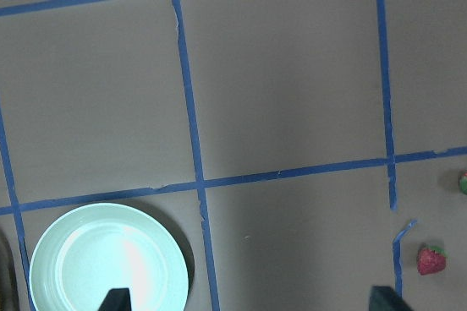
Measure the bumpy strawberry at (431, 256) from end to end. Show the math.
Real span ≈ 3.3 cm
Endpoints: (431, 246), (431, 273)
Apparent span = 273 − 246 = 27 px
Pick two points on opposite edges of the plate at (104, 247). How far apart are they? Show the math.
Real span ≈ 19.7 cm
Endpoints: (32, 256), (186, 295)
Apparent span = √((186 − 32)² + (295 − 256)²) = 159 px
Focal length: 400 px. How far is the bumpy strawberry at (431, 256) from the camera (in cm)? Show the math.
Distance = focal length × real span / apparent span = 400 × 3.3 / 27 = 48.9 cm
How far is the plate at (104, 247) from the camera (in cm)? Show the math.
Distance = focal length × real span / apparent span = 400 × 19.7 / 159 = 49.6 cm
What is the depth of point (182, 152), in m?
0.49
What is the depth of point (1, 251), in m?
0.51
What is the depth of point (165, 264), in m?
0.50
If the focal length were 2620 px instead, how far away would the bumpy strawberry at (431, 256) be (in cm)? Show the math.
Distance = focal length × real span / apparent span = 2620 × 3.3 / 27 = 320.2 cm
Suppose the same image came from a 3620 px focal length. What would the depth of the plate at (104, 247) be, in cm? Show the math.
Distance = focal length × real span / apparent span = 3620 × 19.7 / 159 = 448.5 cm
